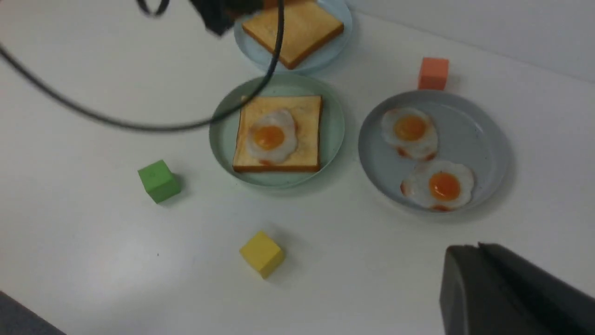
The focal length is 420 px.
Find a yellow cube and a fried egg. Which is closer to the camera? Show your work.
Yellow cube: at (261, 251), depth ≈ 47.4 cm
Fried egg: at (407, 129), depth ≈ 56.9 cm
Depths: 47.4 < 56.9
Closer to the camera: yellow cube
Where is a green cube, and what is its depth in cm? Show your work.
Pixel: (158, 178)
Edges: (151, 164), (168, 198)
Span in pixels = √((168 - 151)² + (198 - 164)²) = 38 px
True span ≈ 4.8 cm
Depth = focal length · true span / span in pixels = 420 · 4.8 / 38 = 53.1 cm
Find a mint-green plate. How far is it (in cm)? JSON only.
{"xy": [288, 84], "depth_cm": 62.1}
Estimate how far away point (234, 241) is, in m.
0.520
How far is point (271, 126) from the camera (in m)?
0.567
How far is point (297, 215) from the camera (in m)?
0.531
